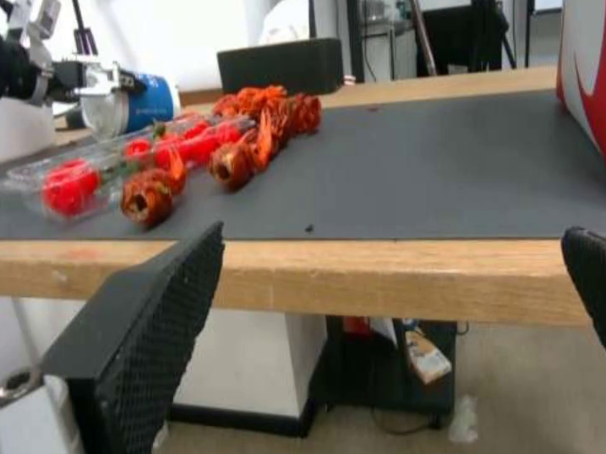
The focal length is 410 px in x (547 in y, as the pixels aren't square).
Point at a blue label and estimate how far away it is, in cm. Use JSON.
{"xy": [149, 107], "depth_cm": 63.3}
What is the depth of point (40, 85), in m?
0.534
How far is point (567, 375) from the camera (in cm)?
129.3
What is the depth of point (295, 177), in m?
0.368
